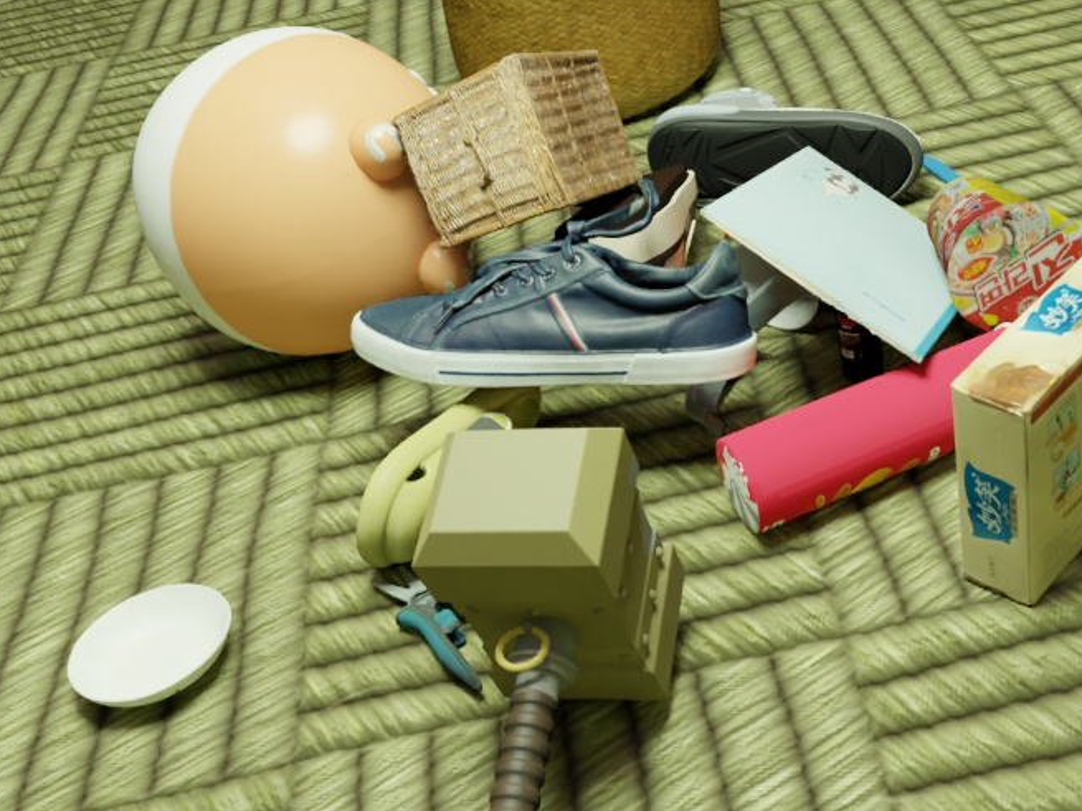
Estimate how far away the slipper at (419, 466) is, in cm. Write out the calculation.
Opposite edges: (531, 387), (369, 566)
True span across the line of sight ≈ 16.7 cm
Apparent span = √((531 - 369)² + (566 - 387)²) = 241 px
Focal length ≈ 1520 px
Depth = focal length × true span / apparent span = 1520 × 16.7 / 241 = 105.3 cm
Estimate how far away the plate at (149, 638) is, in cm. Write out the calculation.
Opposite edges: (73, 688), (229, 602)
True span across the line of sight ≈ 11.5 cm
Apparent span = √((229 - 73)² + (688 - 602)²) = 178 px
Depth = focal length × true span / apparent span = 1520 × 11.5 / 178 = 98.2 cm
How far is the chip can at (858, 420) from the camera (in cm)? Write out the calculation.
Opposite edges: (716, 446), (999, 335)
True span across the line of sight ≈ 20.5 cm
Apparent span = √((999 - 716)² + (446 - 335)²) = 304 px
Depth = focal length × true span / apparent span = 1520 × 20.5 / 304 = 102.5 cm
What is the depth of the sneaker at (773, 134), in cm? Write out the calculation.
Opposite edges: (649, 141), (921, 143)
True span across the line of sight ≈ 25.1 cm
Apparent span = √((921 - 649)² + (143 - 141)²) = 272 px
Depth = focal length × true span / apparent span = 1520 × 25.1 / 272 = 140.3 cm
